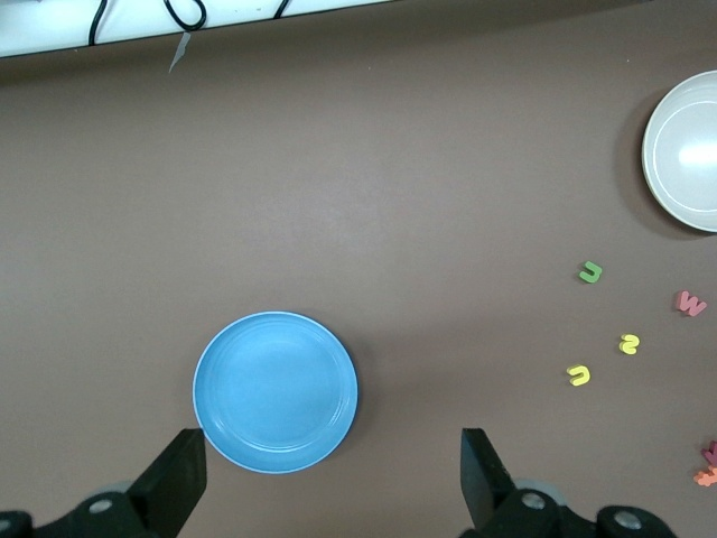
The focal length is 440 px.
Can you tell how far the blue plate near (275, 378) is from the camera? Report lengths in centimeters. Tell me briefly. From the viewpoint of this photo, the blue plate near (275, 378) is 53.9 centimeters away.
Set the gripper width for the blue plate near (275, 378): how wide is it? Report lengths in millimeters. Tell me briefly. For the blue plate near (275, 378), the width is 197 millimeters.
